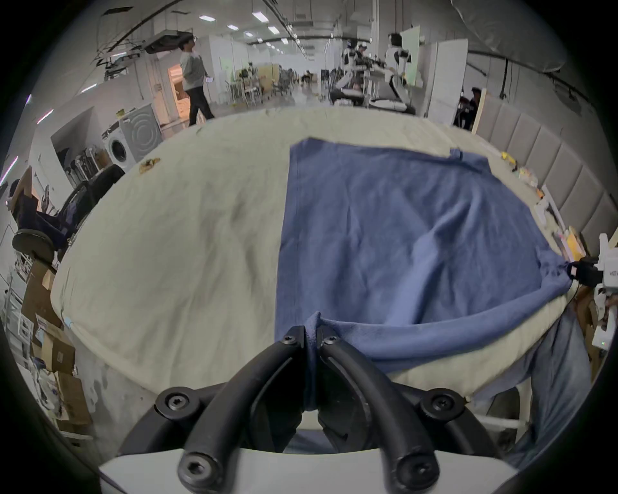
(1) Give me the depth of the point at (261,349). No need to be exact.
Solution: The camera is 14 centimetres from the point at (261,349).
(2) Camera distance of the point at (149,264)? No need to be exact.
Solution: About 20 centimetres from the camera.
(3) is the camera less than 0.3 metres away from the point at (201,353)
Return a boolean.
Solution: True
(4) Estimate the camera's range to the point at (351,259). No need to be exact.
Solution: The point at (351,259) sits about 20 centimetres away.
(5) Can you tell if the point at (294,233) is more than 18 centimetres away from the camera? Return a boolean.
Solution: True
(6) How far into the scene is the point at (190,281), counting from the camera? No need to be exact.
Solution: Its depth is about 19 centimetres.
